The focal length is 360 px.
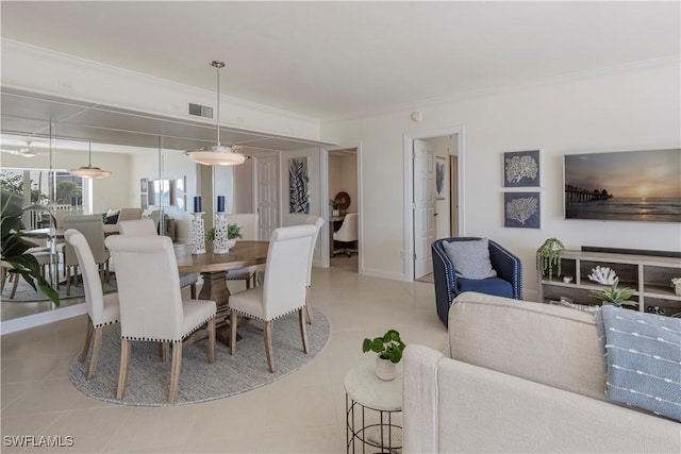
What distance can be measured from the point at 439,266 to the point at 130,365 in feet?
8.77

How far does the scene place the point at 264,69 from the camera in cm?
363

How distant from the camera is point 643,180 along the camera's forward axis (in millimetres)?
3463

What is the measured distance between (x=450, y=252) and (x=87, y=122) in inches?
154

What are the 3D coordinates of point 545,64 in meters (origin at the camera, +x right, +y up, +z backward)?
(2.02, 1.61, -3.55)

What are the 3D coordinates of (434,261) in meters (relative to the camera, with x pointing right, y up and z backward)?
(0.91, -0.33, -3.48)

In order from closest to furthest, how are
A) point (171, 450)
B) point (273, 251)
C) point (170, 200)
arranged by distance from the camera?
point (171, 450) → point (273, 251) → point (170, 200)

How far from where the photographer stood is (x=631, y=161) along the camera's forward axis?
351cm

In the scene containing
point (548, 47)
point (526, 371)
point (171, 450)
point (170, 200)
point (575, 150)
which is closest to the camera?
point (526, 371)

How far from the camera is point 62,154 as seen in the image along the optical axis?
12.5ft

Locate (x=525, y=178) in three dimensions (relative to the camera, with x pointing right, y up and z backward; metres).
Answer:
(2.12, 0.56, -4.13)

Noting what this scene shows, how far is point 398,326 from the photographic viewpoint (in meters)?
3.37

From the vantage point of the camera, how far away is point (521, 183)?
4.16 metres

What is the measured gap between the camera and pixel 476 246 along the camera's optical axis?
3.66 metres

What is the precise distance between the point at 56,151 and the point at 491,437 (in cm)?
460

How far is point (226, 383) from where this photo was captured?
239 cm

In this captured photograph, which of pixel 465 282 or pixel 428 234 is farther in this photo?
pixel 428 234

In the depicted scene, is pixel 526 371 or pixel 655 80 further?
pixel 655 80

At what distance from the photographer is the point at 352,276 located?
5.54 m

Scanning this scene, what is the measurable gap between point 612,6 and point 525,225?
2.28m

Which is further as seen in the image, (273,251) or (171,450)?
(273,251)

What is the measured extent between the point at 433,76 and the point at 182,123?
274cm

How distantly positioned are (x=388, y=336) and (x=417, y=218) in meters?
3.82
